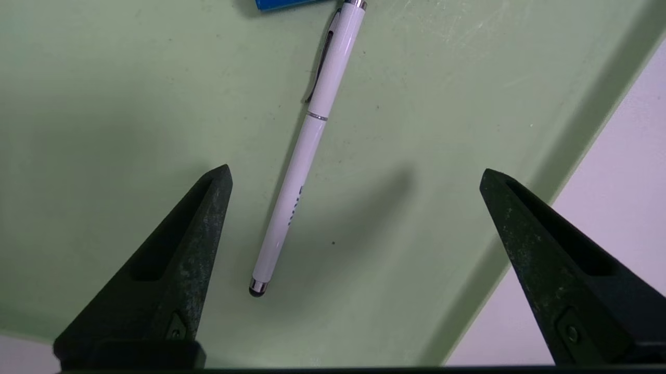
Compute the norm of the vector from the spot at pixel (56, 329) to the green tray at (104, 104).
Close to 0.115 m.
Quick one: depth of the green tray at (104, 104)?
0.134 m or so.
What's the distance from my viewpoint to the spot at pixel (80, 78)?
Its depth is about 0.130 m.
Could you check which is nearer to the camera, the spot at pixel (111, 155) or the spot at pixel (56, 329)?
The nearer one is the spot at pixel (111, 155).
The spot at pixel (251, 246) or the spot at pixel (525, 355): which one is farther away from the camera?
I'd go with the spot at pixel (525, 355).
